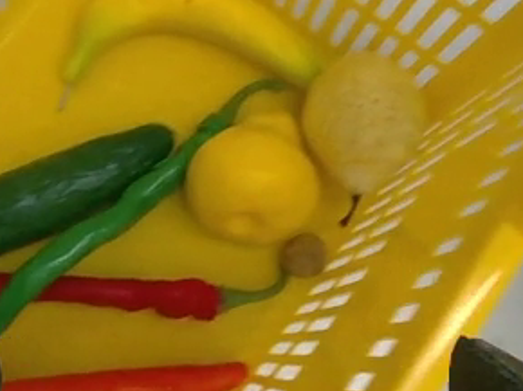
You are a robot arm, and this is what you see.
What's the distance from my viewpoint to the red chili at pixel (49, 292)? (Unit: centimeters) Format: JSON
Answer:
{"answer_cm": 45.6}
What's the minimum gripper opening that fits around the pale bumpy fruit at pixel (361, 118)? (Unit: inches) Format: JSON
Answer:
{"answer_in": 2.9}
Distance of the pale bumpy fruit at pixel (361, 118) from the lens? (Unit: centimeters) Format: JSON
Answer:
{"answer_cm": 43.9}
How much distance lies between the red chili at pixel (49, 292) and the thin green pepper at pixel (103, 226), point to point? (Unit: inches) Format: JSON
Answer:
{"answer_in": 2.1}
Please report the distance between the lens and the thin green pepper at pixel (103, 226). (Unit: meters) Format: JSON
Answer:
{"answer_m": 0.443}
